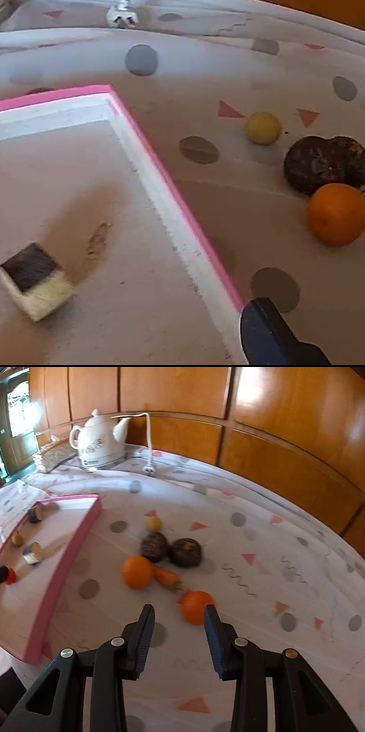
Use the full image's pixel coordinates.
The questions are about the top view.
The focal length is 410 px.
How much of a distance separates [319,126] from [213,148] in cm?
12.3

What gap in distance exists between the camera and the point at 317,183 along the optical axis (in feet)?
0.905

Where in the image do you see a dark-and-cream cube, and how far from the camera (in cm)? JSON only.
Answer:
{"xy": [37, 279], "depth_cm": 17.6}

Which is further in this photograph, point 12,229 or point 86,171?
point 86,171

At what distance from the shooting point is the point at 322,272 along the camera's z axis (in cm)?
24.1

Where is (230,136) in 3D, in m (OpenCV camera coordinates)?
(0.038, -0.036, 0.319)

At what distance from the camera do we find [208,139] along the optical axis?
0.311 m

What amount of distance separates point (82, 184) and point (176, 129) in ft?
0.300

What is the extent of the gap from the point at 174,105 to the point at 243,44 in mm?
121

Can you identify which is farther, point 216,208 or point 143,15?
point 143,15

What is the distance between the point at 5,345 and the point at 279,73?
346 mm

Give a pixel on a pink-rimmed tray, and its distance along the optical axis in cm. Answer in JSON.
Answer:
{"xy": [170, 186], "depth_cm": 22.4}

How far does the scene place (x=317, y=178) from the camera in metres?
0.276

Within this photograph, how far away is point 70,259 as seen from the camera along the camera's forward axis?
0.698 feet

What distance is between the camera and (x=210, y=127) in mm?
322

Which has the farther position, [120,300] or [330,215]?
[330,215]

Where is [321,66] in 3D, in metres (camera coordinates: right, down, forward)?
(0.152, -0.122, 0.410)

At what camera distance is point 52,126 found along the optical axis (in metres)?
0.283

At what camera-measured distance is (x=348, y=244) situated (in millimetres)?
249
